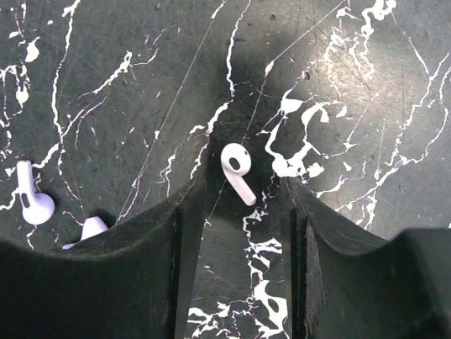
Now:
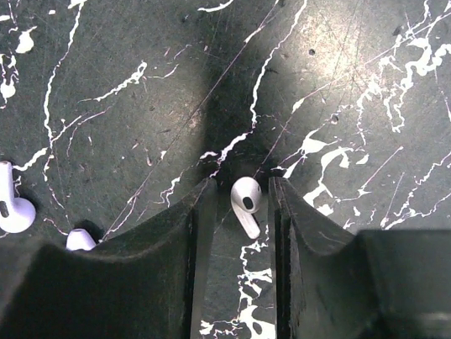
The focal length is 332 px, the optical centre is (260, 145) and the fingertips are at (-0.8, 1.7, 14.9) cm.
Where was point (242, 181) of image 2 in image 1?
[229, 146]
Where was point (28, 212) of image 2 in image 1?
[48, 205]
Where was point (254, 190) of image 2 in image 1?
[240, 153]
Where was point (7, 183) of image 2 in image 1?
[27, 179]
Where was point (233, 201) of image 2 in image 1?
[225, 169]
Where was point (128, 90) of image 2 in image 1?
[119, 79]
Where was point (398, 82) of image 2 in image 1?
[359, 31]
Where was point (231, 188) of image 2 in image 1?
[220, 155]
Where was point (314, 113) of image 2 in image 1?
[286, 74]
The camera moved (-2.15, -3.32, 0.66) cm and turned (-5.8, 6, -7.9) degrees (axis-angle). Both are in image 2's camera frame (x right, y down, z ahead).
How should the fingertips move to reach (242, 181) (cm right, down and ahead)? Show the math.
Same point in image 1: (229, 146)
Lens distortion: small
Without the rotation = (229, 146) rotated by (5.8, -6, 7.9) degrees = (196, 105)
Shift in y = 105 - 181 = -76 px
Pixels from centre = 105 - 145 = -40 px
Depth = (focal length * move down - pixels from centre * move ahead) / shift = (332 * (-3.32) - (-40) * 0.66) / (-76) = (-1102.24 - (-26.4)) / (-76) = -1075.84 / (-76) = 14.2 cm
Right of the camera = (x - centre x) * depth / focal length = (242 - 260) * 14.2 / 332 = -0.8 cm
Down from the camera = (y - centre y) * depth / focal length = (181 - 145) * 14.2 / 332 = 1.5 cm
From the fingertips = (right, down, depth) - fingertips = (-0.8, 1.5, 14.2) - (-0.8, 1.7, 14.9) = (0.0, -0.2, -0.7) cm
Would closing now pinch that exact spot? yes
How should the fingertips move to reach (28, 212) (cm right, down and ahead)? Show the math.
Same point in image 1: (48, 205)
Lens distortion: small
Without the rotation = (48, 205) rotated by (5.8, -6, 7.9) degrees = (-7, 140)
Shift in y = 140 - 212 = -72 px
Pixels from centre = 140 - 145 = -5 px
Depth = (focal length * move down - pixels from centre * move ahead) / shift = (332 * (-3.32) - (-5) * 0.66) / (-72) = (-1102.24 - (-3.3)) / (-72) = -1098.94 / (-72) = 15.3 cm
Right of the camera = (x - centre x) * depth / focal length = (28 - 260) * 15.3 / 332 = -10.7 cm
Down from the camera = (y - centre y) * depth / focal length = (212 - 145) * 15.3 / 332 = 3.1 cm
From the fingertips = (right, down, depth) - fingertips = (-10.7, 3.1, 15.3) - (-0.8, 1.7, 14.9) = (-9.9, 1.4, 0.4) cm
Would closing now pinch that exact spot? no
